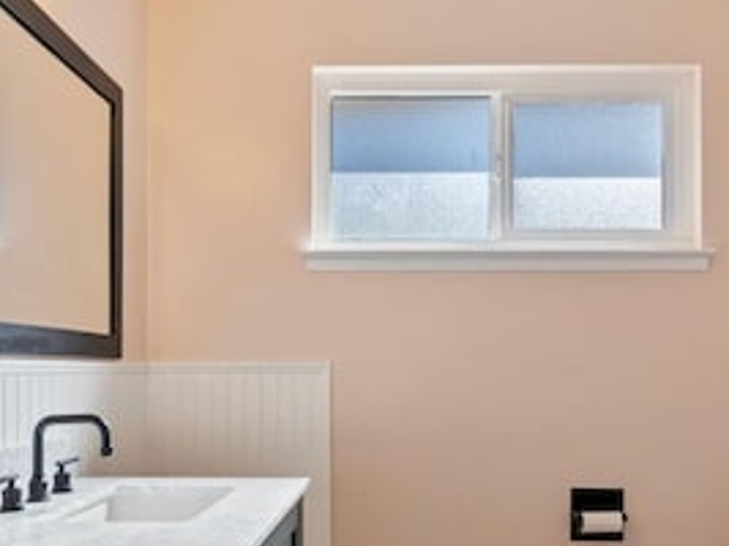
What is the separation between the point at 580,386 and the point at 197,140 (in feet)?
4.38

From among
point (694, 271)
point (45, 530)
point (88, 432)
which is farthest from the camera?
point (694, 271)

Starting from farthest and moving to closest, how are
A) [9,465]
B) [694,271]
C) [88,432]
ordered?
[694,271], [88,432], [9,465]

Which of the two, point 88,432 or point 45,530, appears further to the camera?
point 88,432

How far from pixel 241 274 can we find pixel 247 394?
353mm

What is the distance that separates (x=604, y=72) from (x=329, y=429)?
134 cm

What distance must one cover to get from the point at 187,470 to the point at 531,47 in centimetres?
160

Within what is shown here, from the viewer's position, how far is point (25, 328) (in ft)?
5.08

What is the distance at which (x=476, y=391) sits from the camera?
86.0 inches

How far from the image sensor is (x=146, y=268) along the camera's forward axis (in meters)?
2.26

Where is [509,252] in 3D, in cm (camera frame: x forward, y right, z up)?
(220, 42, 5)

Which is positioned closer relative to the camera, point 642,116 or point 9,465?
point 9,465

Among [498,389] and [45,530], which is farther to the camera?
[498,389]

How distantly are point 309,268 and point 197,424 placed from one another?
56cm

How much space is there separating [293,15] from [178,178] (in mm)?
586

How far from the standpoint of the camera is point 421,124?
2.36 meters

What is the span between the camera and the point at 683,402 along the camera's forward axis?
215cm

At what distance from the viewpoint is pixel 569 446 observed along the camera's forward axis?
7.07 feet

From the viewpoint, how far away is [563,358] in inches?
85.9

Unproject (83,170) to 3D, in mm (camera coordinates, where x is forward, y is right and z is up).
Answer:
(1870, -664, 230)

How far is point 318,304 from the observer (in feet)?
7.35

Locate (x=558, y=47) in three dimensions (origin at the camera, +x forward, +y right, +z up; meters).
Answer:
(2.31, 0.57, 0.64)

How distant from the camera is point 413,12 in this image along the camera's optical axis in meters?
2.34
